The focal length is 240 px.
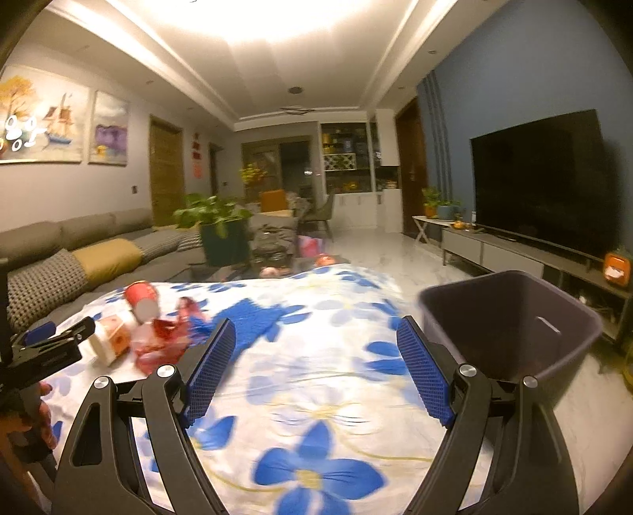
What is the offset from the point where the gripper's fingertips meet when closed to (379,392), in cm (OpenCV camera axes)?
(5.7, 8.7, 7.2)

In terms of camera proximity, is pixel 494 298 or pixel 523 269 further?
pixel 523 269

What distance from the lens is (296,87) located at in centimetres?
325.7

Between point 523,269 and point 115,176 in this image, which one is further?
point 115,176

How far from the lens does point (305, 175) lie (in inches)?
197.41

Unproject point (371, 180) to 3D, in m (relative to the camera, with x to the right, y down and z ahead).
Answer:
(1.126, -1.664, 4.861)

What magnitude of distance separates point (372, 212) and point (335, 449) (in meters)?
5.10

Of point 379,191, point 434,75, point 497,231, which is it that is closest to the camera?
point 497,231

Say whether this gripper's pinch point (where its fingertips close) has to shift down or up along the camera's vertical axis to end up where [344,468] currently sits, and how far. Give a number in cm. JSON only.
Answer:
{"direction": "down", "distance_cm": 11.9}

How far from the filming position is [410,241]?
11.488 ft

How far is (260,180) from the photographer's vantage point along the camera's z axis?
3.83m

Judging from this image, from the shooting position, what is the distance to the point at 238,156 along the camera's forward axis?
4.86m

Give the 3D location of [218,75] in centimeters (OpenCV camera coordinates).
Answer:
(-137.1, -254.6, 246.0)

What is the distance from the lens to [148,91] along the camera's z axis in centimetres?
192.4

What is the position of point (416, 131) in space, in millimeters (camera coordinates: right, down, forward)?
(1562, -2028, 3242)

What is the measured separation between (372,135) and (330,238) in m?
2.46

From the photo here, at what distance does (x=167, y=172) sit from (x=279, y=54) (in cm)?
218.9

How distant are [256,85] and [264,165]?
2.05m

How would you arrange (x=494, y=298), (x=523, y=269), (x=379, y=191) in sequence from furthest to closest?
(x=379, y=191) → (x=523, y=269) → (x=494, y=298)

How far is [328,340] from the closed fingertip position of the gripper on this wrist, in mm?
167

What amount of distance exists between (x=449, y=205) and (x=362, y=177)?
285.9 cm

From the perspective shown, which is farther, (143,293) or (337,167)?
(337,167)

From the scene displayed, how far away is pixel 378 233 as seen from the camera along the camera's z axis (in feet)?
14.40

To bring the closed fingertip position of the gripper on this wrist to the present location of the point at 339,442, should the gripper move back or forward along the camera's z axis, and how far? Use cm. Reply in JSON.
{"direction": "forward", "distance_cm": 2.5}

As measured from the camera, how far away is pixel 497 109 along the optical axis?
4.523ft

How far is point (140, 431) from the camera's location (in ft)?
0.50

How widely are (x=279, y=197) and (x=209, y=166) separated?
2141 mm
